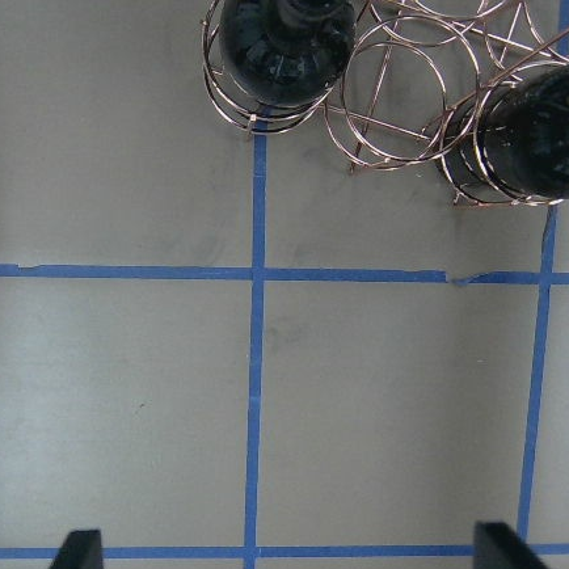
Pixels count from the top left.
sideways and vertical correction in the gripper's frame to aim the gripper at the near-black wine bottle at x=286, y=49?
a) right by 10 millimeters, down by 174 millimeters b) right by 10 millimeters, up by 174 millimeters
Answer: b
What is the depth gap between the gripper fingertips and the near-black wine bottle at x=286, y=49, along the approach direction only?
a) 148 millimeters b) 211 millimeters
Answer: a
